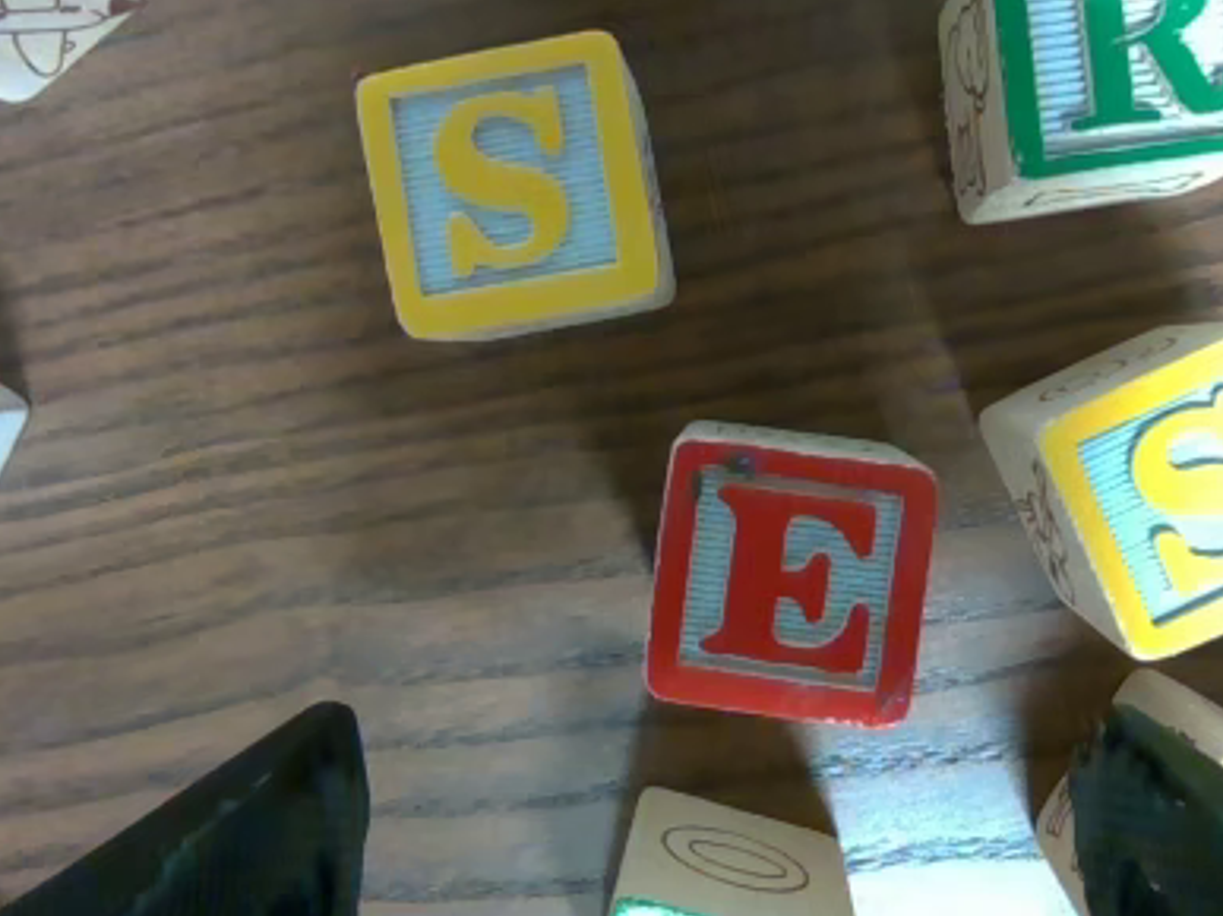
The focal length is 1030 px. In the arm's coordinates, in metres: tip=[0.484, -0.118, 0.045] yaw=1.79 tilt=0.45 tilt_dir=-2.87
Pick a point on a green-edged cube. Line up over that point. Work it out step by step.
Green-edged cube: at (728, 892)
Where the gripper would land: (708, 702)
Gap right in the image: about 0.003 m
Gap up in the image: about -0.025 m
Image right, in the arm's axes = (cos(yaw), sin(yaw)) = (cos(1.79), sin(1.79)) = (-0.217, 0.976)
Image up, in the arm's axes = (-sin(yaw), cos(yaw)) = (-0.976, -0.217)
Move = gap right * image right + gap up * image up = 0.003 * (-0.217, 0.976) + (-0.025) * (-0.976, -0.217) = (0.024, 0.008) m
Target = tip + move = (0.484, -0.118) + (0.024, 0.008) = (0.508, -0.110) m
Distance to move = sqrt(0.024^2 + 0.008^2) = 0.025 m
Already lined up (within 0.02 m)? 0.025 >= 0.02, so no
